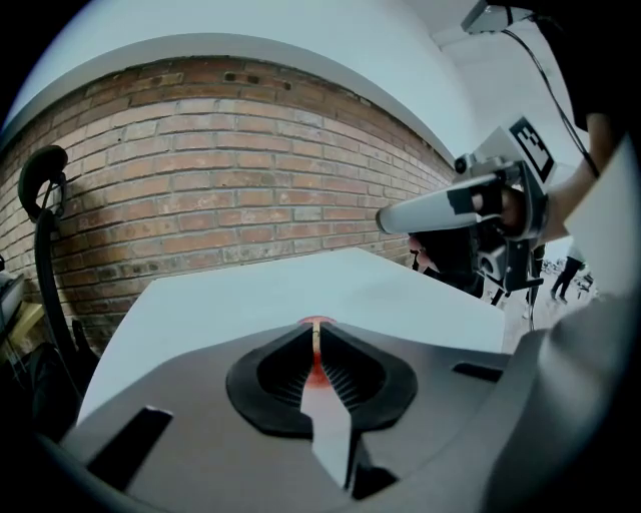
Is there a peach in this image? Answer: No
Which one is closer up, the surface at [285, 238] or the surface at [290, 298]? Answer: The surface at [290, 298]
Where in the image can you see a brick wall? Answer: [231, 169]
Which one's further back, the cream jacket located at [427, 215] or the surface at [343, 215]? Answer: Not in frame
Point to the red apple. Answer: Can't see any red apple
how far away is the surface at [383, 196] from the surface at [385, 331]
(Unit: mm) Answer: 662 millimeters
